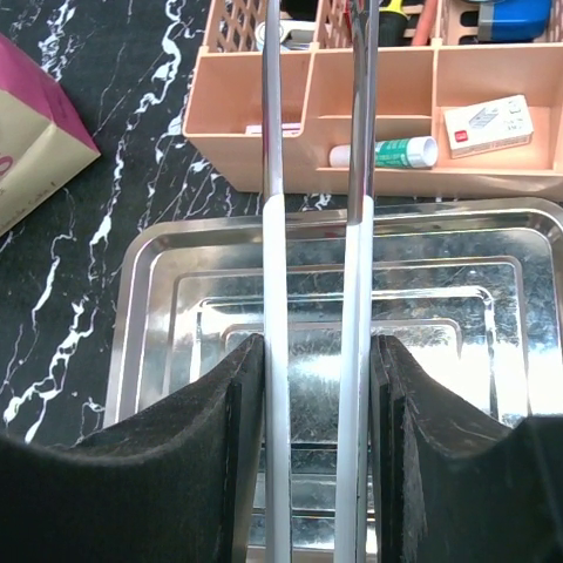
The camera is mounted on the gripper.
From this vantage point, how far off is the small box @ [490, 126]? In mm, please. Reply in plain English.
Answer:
In this image, the depth of the small box @ [490, 126] is roughly 344 millimetres.
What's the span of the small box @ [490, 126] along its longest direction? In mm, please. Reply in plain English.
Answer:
Lengthwise, the small box @ [490, 126] comes in at around 56 millimetres.
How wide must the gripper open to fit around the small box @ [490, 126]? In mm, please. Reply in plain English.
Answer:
The breadth of the small box @ [490, 126] is about 33 millimetres.
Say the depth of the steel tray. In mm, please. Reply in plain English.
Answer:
Seen from the camera, the steel tray lies at a depth of 359 millimetres.
